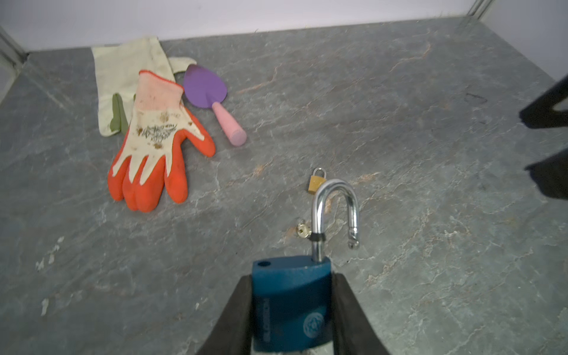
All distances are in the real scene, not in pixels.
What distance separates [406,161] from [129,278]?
410mm

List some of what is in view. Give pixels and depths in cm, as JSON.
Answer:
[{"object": "trowel", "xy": [211, 98], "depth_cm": 36.3}, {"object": "white glove", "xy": [123, 70], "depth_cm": 38.4}, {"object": "orange glove", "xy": [154, 147], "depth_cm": 29.1}, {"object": "blue lock", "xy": [288, 310], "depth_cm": 8.4}]

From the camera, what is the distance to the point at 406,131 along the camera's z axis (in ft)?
1.166

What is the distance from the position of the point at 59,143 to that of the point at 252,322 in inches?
16.79

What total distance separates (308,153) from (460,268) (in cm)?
24.2

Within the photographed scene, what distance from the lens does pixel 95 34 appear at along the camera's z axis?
1.435 ft

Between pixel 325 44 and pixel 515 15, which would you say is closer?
pixel 325 44

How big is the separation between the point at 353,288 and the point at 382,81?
37.8 centimetres

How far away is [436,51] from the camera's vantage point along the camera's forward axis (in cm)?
48.1

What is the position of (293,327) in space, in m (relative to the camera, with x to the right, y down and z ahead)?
(0.002, 0.060, 0.083)

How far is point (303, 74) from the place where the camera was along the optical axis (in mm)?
417

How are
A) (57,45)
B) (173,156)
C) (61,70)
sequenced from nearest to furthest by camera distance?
(173,156) → (61,70) → (57,45)

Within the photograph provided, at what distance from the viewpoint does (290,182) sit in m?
0.297

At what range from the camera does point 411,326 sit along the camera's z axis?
0.220 metres

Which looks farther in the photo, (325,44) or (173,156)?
(325,44)

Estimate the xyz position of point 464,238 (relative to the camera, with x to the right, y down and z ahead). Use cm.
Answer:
(23.7, 8.0, 26.8)

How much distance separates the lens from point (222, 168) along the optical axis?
0.303 meters

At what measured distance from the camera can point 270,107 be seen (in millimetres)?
368
